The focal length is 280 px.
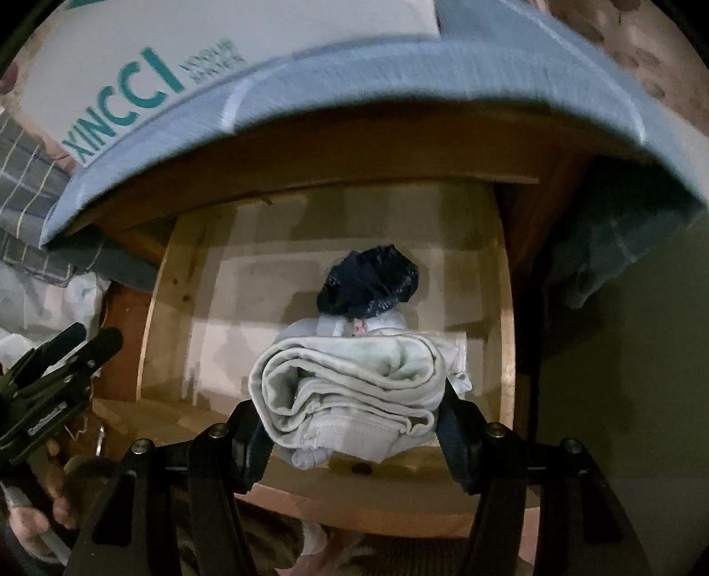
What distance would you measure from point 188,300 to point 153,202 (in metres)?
0.169

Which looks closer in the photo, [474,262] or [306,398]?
[306,398]

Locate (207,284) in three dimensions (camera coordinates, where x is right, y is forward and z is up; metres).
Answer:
(-0.192, 0.332, 0.007)

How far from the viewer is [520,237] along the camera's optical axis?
0.190 metres

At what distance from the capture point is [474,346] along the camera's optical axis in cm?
23.6

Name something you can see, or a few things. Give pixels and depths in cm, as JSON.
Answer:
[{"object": "folded pale underwear roll", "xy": [353, 390], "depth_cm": 8.5}, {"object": "open wooden drawer", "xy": [150, 340], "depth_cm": 25.0}]

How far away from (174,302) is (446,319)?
12.06 inches

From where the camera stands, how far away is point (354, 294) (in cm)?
23.0

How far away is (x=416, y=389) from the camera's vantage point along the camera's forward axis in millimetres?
85

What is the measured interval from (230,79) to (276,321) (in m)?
0.240

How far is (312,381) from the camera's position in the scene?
88 millimetres

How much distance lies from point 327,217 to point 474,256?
0.560 feet

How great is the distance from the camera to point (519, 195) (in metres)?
0.170

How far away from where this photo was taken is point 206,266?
0.342 m

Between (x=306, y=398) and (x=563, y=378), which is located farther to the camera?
(x=563, y=378)

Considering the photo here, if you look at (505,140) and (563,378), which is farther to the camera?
(563,378)

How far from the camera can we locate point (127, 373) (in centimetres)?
63.7

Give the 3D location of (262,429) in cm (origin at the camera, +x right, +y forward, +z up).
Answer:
(-3.1, 8.2, -4.7)
